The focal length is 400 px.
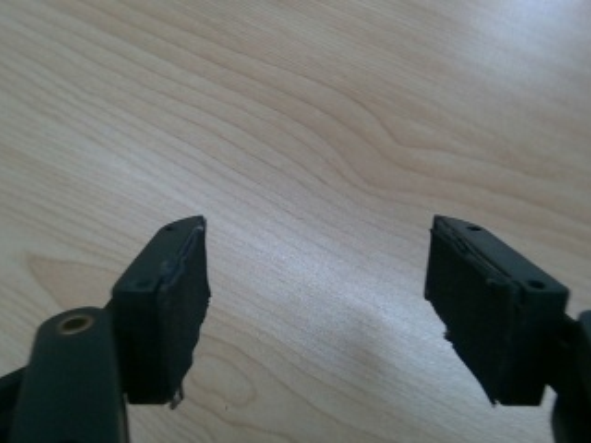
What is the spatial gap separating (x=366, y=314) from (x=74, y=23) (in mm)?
206

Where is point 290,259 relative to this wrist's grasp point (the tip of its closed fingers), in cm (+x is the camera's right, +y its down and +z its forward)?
(-0.7, 0.8, 4.2)

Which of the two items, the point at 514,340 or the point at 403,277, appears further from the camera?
the point at 403,277

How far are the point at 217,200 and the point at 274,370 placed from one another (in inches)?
2.76

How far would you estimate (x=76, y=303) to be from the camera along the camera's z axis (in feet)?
0.480

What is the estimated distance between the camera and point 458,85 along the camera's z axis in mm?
190

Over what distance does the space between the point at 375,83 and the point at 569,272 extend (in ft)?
0.371

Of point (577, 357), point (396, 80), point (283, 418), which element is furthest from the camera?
point (396, 80)

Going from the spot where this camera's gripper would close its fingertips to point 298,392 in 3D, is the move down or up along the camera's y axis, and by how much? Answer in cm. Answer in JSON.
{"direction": "down", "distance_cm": 5.2}

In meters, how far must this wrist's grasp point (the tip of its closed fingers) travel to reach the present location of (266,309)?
0.046

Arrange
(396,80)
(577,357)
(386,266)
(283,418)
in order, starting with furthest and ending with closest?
(396,80), (386,266), (283,418), (577,357)

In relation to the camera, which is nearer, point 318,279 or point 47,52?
point 318,279

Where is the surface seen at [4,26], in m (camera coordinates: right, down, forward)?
(-0.152, -0.102, 0.204)

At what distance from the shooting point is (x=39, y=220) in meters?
0.160

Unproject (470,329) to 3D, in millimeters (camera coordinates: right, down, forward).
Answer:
(36, 22, 83)

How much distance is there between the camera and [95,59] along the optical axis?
0.195 metres

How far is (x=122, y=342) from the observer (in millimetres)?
68

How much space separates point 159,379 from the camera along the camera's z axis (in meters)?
0.070

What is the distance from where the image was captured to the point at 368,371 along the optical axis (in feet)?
0.457

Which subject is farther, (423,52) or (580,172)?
(423,52)

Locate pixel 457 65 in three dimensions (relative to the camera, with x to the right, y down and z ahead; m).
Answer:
(0.078, -0.076, 0.196)

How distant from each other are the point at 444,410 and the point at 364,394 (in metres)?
0.027

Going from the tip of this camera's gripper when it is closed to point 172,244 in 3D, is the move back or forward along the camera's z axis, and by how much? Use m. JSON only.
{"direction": "back", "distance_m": 0.028}

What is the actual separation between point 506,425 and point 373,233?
0.078 metres

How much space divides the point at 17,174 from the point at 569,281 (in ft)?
0.747

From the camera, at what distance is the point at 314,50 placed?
0.198m

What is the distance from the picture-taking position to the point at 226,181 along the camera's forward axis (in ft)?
0.551
